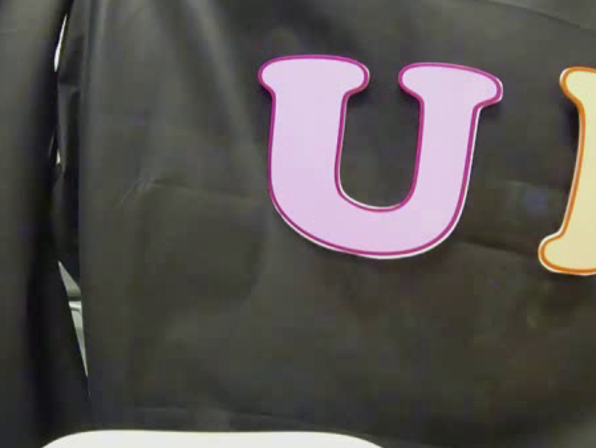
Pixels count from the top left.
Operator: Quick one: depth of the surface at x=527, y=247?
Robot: 388 millimetres.
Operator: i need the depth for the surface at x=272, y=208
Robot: 464 millimetres.
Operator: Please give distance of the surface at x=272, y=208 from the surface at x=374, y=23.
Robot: 255 millimetres.
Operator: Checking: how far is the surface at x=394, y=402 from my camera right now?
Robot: 443 millimetres.
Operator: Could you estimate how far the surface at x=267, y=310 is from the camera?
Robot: 466 millimetres.
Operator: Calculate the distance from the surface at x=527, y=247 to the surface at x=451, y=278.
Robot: 89 millimetres.
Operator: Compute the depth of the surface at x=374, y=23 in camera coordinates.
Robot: 394 millimetres.
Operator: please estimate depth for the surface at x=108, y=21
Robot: 411 millimetres.
